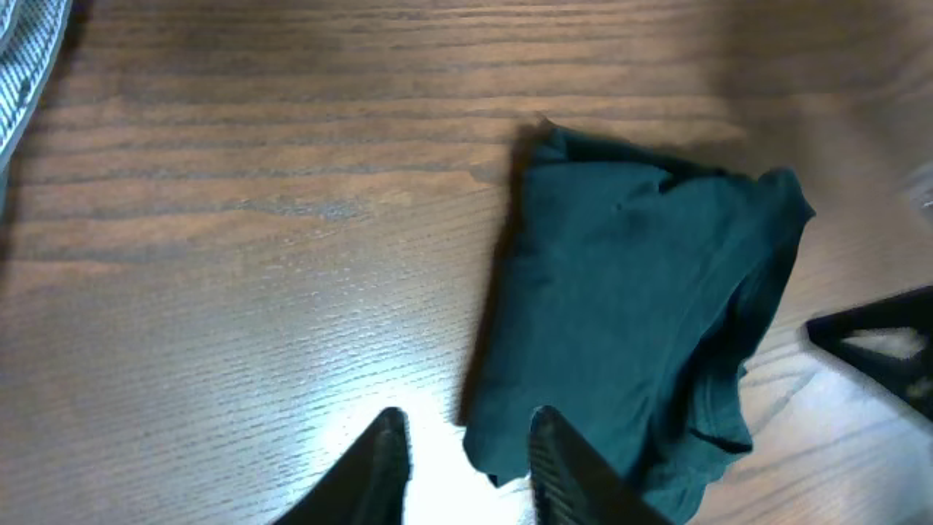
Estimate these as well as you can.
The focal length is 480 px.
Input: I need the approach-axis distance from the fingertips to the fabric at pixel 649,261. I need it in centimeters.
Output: ~15.1cm
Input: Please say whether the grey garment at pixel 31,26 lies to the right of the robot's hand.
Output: No
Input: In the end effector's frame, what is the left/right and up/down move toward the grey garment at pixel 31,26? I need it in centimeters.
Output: Left by 15.2cm, then up by 7.4cm
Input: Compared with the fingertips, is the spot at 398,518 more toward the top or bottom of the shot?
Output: Bottom
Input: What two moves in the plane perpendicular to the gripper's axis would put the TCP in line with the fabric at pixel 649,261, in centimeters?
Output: Right by 9.4cm, then down by 3.5cm
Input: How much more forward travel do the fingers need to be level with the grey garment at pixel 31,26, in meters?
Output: ~0.112m
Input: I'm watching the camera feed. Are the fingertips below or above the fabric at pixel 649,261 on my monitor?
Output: Below
